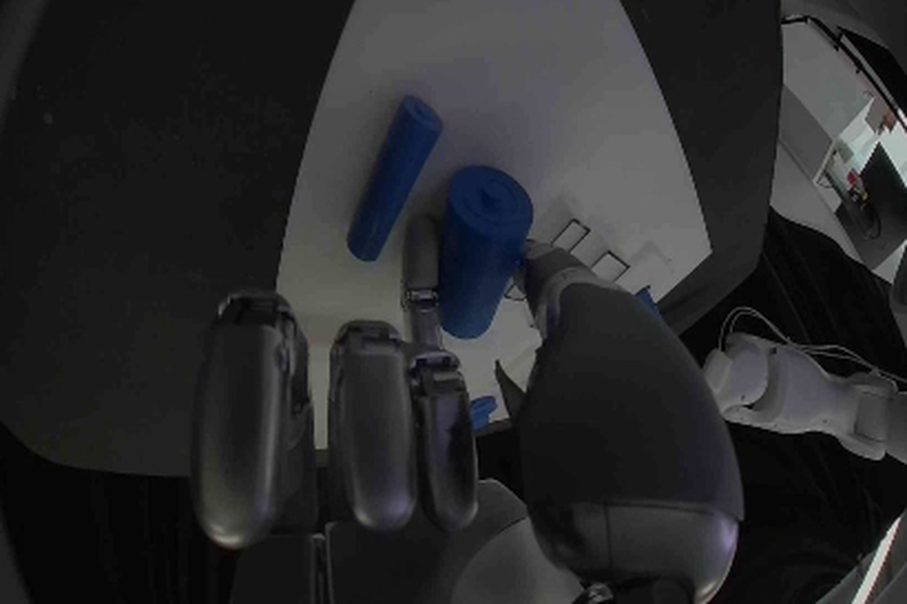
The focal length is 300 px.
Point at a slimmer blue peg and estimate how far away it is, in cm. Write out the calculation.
Location: (394, 178)
Endpoints: (351, 256), (427, 105)
Apparent size = sqrt((427 - 351)^2 + (256 - 105)^2) = 169 px
Real size ≈ 5.1 cm
Depth = focal length * real size / apparent size = 300 * 5.1 / 169 = 9.1 cm
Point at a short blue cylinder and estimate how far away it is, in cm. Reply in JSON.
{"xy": [483, 248], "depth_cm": 10.2}
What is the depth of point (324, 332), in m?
0.15
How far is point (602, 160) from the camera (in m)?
0.13
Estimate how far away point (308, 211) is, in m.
0.10
